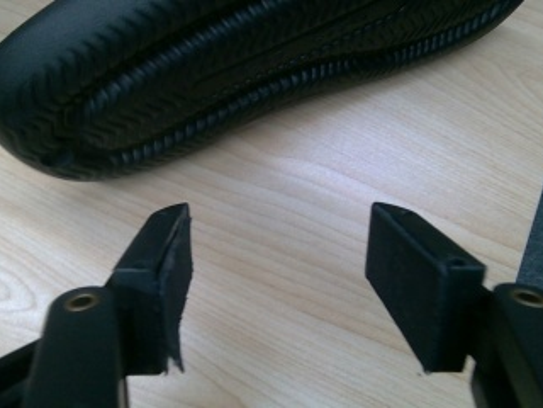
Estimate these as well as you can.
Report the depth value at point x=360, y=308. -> Approximately 191 millimetres.
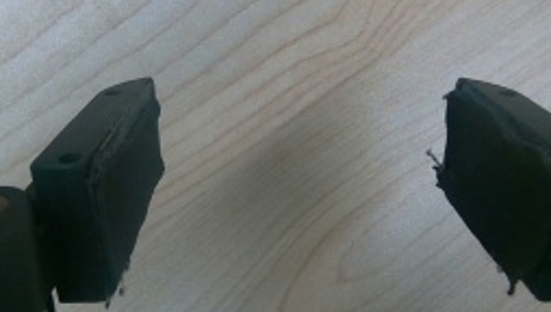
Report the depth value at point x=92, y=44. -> Approximately 138 millimetres.
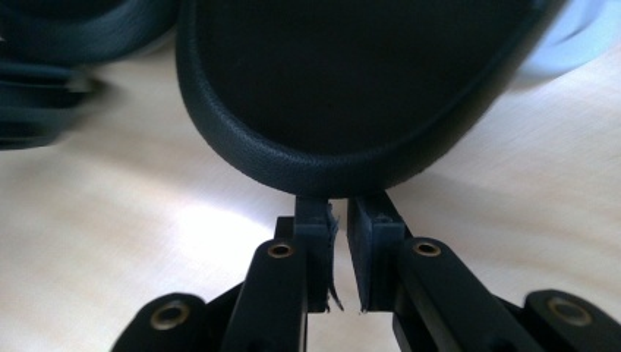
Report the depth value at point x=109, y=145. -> Approximately 130 millimetres.
